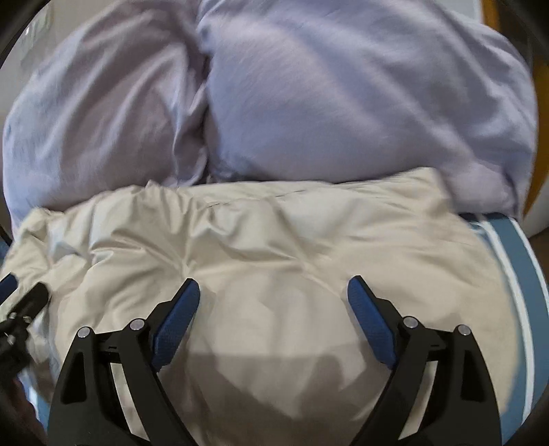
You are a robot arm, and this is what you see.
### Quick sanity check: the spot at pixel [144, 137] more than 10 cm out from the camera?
yes

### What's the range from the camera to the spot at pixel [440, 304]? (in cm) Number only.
9.4

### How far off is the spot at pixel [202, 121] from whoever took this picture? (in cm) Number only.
20.9

